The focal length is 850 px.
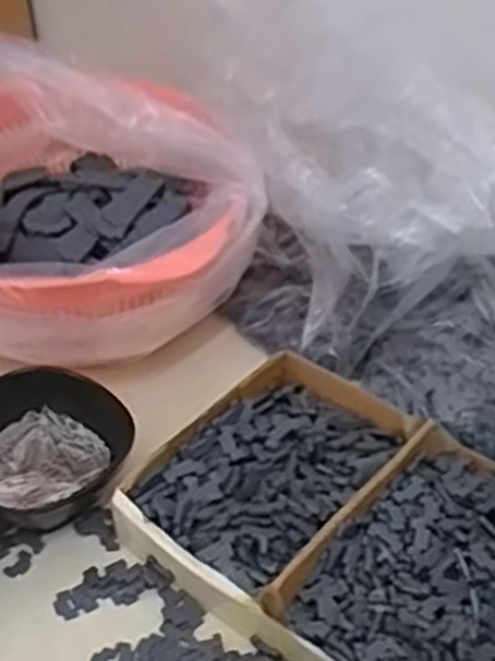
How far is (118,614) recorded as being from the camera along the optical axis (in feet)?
1.49

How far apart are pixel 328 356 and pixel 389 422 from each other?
0.280 ft

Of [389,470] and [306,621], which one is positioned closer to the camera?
[306,621]

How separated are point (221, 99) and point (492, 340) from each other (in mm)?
236

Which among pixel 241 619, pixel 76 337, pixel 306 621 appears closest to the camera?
pixel 306 621

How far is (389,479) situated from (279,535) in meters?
0.07

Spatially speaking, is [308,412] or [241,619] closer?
[241,619]

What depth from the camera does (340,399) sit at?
21.45 inches

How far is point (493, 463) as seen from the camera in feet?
1.63

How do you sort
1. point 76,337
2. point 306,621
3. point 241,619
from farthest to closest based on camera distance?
1. point 76,337
2. point 241,619
3. point 306,621

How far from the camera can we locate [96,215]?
0.60 meters

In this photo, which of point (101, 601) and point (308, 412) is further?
point (308, 412)

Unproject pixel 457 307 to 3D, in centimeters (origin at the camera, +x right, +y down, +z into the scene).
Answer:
(13.6, -1.3, 56.3)

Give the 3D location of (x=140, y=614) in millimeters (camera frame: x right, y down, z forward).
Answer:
(-60, 157, 452)

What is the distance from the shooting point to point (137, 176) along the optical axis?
0.62 m

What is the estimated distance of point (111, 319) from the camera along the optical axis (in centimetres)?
52.9

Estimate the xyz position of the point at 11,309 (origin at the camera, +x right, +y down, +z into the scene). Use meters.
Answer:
(-0.140, -0.010, 0.519)

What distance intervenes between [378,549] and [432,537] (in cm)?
3.1

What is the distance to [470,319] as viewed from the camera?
554 mm

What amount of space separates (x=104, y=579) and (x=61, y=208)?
273 mm

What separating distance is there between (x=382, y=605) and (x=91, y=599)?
0.539ft

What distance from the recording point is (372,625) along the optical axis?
407 millimetres

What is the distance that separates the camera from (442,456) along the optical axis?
49.2 centimetres
